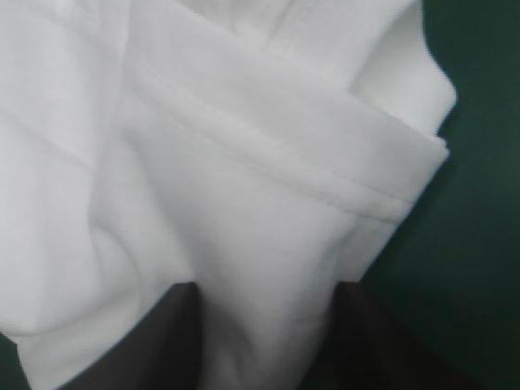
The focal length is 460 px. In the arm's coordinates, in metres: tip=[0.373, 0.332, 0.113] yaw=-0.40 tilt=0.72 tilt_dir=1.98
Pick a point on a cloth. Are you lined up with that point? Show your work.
Cloth: pixel (223, 142)
Going straight down, the gripper lands at: (263, 316)
Gap right in the image ≈ -0.003 m
Gap up in the image ≈ 0.044 m
Image right, in the arm's axes = (cos(yaw), sin(yaw)) = (cos(-0.40), sin(-0.40)) = (0.921, -0.389)
Image up, in the arm's axes = (-sin(yaw), cos(yaw)) = (0.389, 0.921)
Move = gap right × image right + gap up × image up = -0.003 × (0.921, -0.389) + 0.044 × (0.389, 0.921) = (0.014, 0.042) m
Target = tip + move = (0.373, 0.332) + (0.014, 0.042) = (0.387, 0.374) m
Length of the move = √(0.014² + 0.042²) = 0.044 m
Lined up (within 0.02 m)? 0.044 ≥ 0.02, so no
